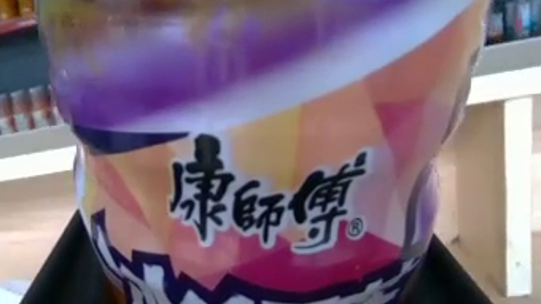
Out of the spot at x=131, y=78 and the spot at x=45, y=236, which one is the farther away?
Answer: The spot at x=45, y=236.
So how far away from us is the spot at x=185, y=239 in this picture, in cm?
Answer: 7.1 cm.
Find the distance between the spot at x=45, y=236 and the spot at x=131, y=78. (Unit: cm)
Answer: 56.1 cm.
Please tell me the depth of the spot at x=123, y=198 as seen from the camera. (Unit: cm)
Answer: 7.1 cm.
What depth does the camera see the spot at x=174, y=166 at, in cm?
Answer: 6.5 cm.
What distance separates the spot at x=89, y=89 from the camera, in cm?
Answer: 6.5 cm.
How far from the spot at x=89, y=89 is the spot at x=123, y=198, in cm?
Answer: 1.6 cm.
